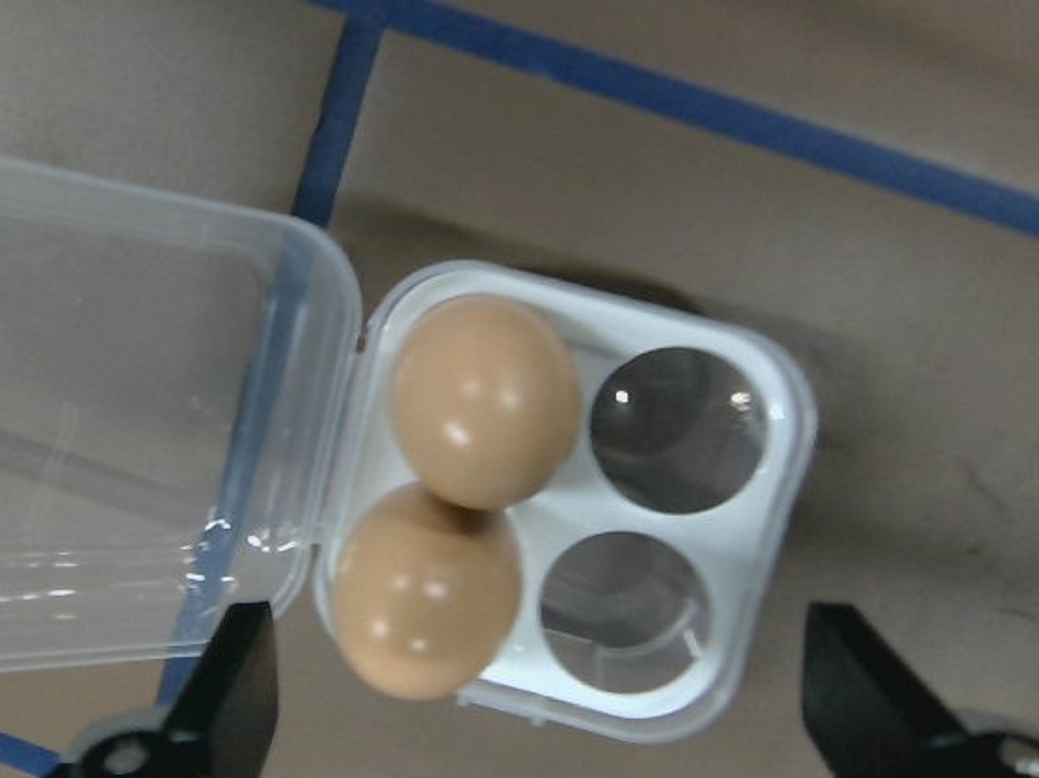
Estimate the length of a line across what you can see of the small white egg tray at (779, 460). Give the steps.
Actual span: about 10.6 cm
Edges: (506, 712), (614, 296)
Span in the image = sqrt((614 - 506)^2 + (712 - 296)^2) = 430 px
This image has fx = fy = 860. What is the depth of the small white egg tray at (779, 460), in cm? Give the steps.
Distance from the camera = focal length * actual span / span in the image = 860 * 10.6 / 430 = 21.2 cm
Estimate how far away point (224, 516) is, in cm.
24.1
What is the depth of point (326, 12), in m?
0.221
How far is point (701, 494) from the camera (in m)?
0.212
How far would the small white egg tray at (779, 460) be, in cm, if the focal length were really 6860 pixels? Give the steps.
Distance from the camera = focal length * actual span / span in the image = 6860 * 10.6 / 430 = 169.1 cm
